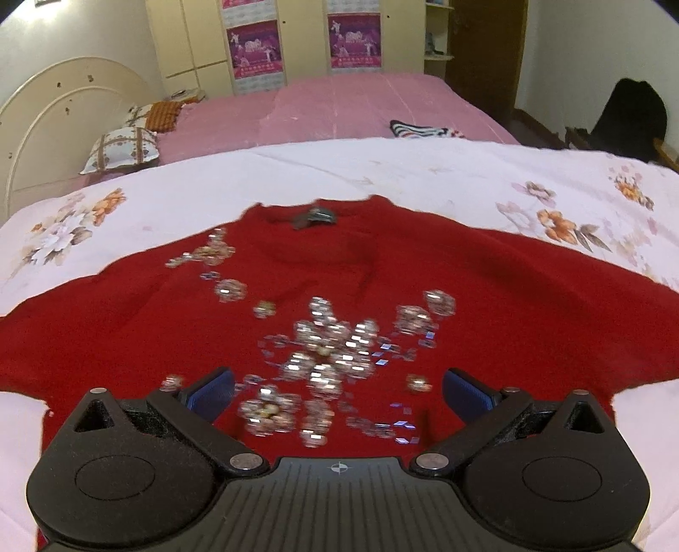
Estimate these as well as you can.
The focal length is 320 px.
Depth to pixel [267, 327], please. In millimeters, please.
220
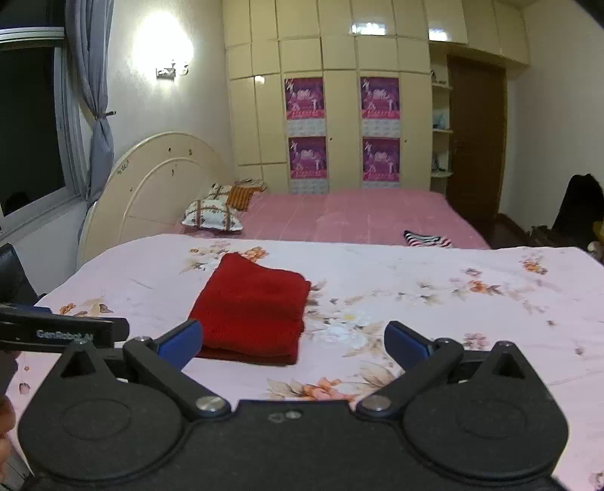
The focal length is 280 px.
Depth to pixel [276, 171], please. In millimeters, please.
2890
